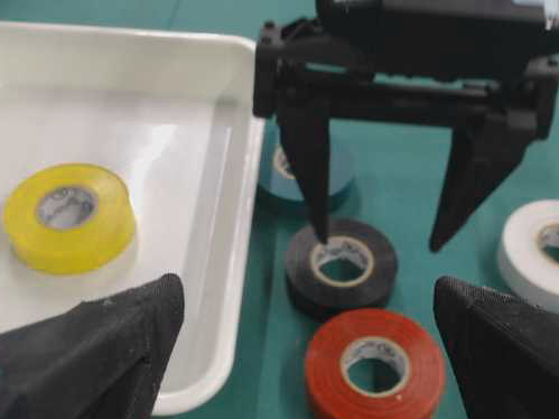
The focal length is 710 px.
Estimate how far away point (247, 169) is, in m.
0.426
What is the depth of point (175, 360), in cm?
39.2
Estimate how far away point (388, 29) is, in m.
0.253
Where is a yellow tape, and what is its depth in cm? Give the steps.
Location: (68, 217)
Edges: (8, 235), (129, 203)
Apparent size = sqrt((129 - 8)^2 + (235 - 203)^2) = 125 px
Physical size: about 7.1 cm
Depth = focal length * physical size / apparent size = 710 * 7.1 / 125 = 40.3 cm
